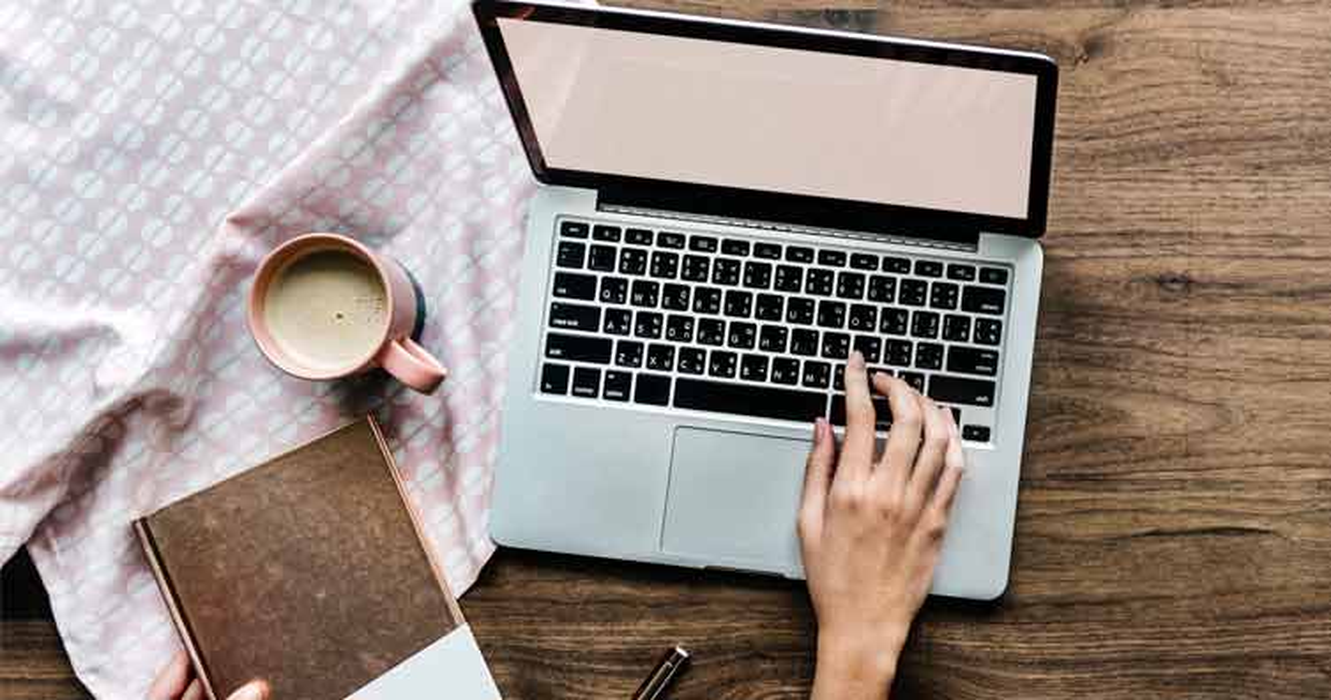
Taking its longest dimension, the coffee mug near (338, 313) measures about 12.5 cm.
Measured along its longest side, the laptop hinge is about 22.7 cm.
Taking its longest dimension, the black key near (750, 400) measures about 9.0 cm.
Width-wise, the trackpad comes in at 10.6 cm.
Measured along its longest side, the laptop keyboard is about 26.7 cm.
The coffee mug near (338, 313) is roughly 8.5 cm across.
